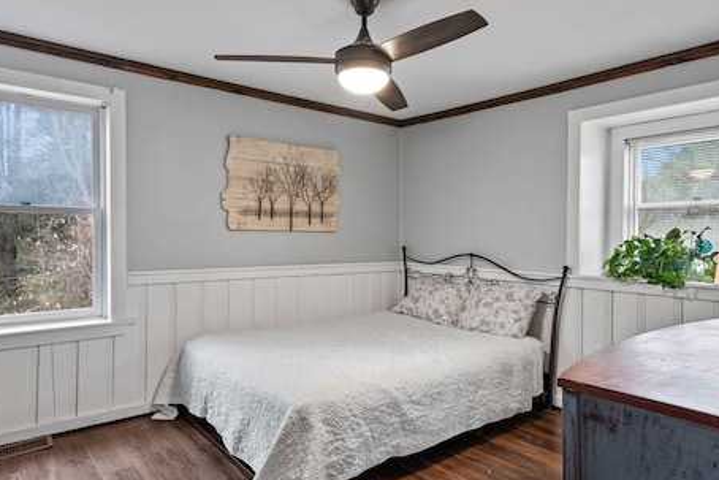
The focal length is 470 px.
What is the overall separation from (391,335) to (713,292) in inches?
75.7

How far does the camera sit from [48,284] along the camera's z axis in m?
2.93

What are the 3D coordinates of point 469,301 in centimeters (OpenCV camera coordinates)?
(85, 48, 360)

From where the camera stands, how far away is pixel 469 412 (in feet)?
8.73

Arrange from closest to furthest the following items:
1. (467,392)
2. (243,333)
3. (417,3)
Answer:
(417,3)
(467,392)
(243,333)

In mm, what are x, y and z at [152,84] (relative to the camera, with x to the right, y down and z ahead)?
(-1372, -1030, 3183)

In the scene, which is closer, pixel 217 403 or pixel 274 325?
pixel 217 403

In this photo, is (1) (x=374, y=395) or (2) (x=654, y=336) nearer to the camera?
(2) (x=654, y=336)

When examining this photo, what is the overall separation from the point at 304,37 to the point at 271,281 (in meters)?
1.84

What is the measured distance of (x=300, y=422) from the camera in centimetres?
200

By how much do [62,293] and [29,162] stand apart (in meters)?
0.81

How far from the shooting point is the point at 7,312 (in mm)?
2802

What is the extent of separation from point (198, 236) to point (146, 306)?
1.92 ft

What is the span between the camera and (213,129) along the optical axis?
344 centimetres

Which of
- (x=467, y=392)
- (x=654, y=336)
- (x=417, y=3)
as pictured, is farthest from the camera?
(x=467, y=392)

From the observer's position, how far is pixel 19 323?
111 inches

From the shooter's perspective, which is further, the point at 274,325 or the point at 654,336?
the point at 274,325

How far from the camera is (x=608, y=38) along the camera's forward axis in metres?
2.61

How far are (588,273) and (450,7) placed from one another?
2045 millimetres

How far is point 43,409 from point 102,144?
1.64 metres

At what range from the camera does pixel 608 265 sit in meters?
3.09

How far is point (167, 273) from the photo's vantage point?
10.6ft

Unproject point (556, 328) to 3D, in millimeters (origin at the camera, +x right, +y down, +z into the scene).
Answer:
(1421, 641, 3349)
